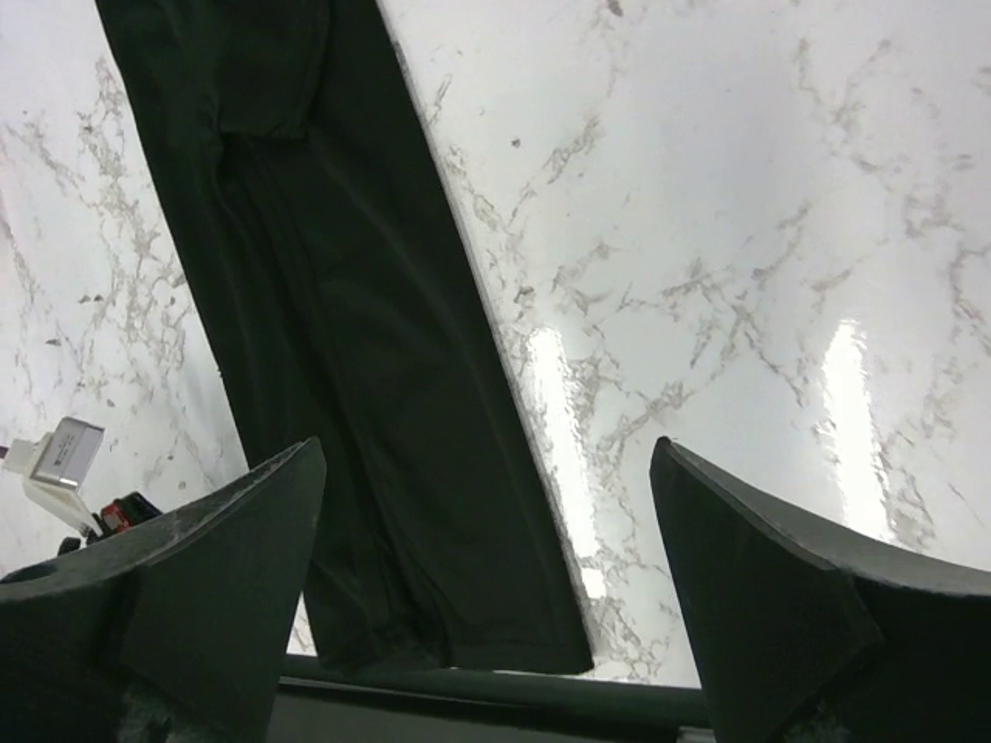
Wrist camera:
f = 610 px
does the dark cloth at x=301, y=192 fall within 0.68 m of gripper tips
(Y/N) Y.
